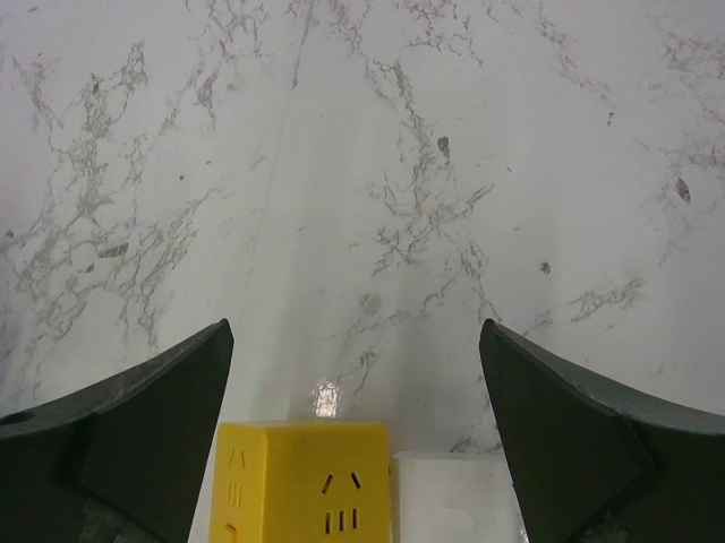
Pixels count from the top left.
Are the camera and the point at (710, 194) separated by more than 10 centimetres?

yes

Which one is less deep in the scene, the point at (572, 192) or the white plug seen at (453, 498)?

the white plug seen at (453, 498)

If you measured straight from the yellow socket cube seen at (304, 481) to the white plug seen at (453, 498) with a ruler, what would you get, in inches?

roughly 2.6 inches

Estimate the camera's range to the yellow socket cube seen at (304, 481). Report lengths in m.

roughly 0.169 metres

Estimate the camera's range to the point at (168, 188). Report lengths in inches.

roughly 12.5 inches

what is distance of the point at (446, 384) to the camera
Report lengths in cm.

roughly 23.2 centimetres

